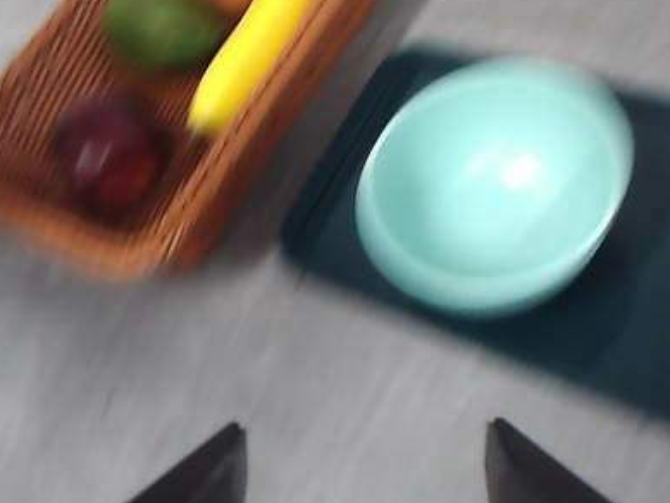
Find the distance between the point at (241, 252) and the camera. (in cm) Round it. Digits only.
45
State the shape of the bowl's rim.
The rim is round.
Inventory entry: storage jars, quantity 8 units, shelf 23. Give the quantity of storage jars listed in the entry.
8 units
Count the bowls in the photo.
There is one bowl.
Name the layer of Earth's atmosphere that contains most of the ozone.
Most of the ozone is in the stratosphere.
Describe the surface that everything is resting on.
It is a plain grey surface.
